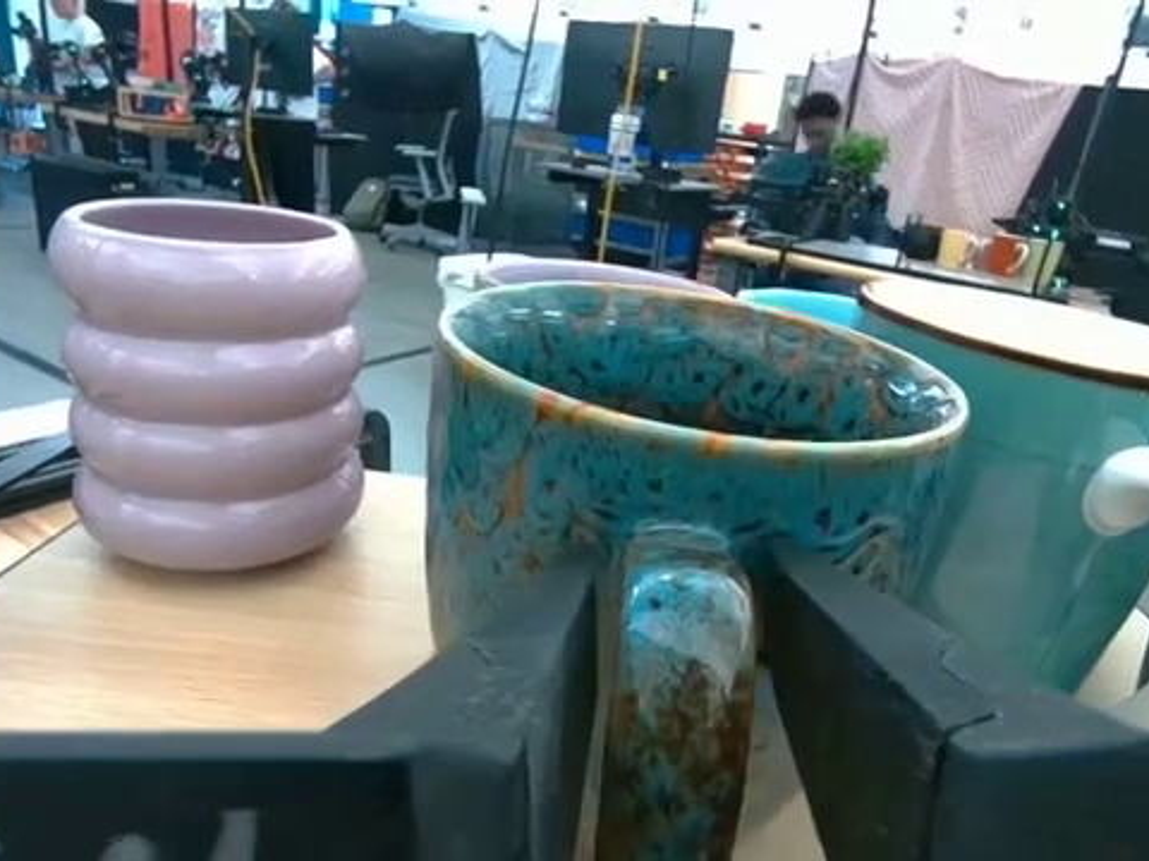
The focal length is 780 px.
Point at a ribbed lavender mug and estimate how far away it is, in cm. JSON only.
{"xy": [214, 350], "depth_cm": 22.3}
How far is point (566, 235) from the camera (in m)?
3.33
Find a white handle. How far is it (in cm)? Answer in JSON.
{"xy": [1138, 486], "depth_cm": 16.4}
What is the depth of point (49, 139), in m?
4.51
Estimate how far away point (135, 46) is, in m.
4.39
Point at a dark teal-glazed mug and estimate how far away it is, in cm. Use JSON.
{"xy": [580, 434], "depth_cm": 10.1}
